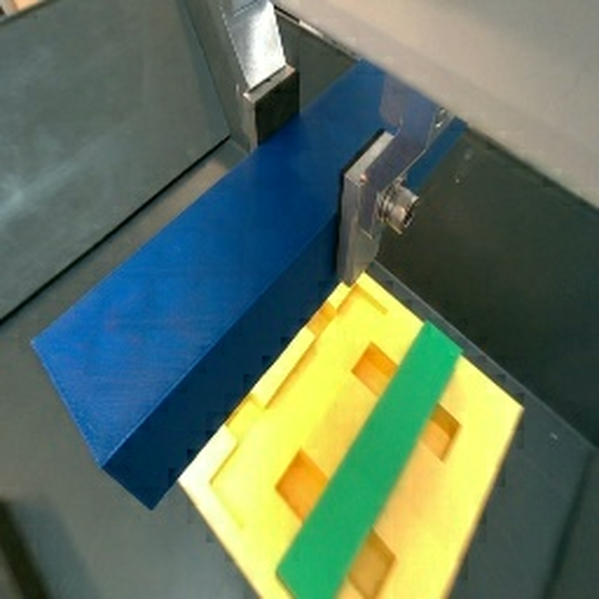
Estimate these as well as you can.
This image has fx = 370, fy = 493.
> From this vantage point, how far off is the spot at pixel column 326, row 452, in cm? A rough figure will do.
30 cm
> Camera-to-spot at pixel column 354, row 239 range, in cm? A rough figure will do.
13 cm
> Looking at this photo, what's the depth of the spot at pixel column 469, row 176, in cm? A rough figure will do.
34 cm
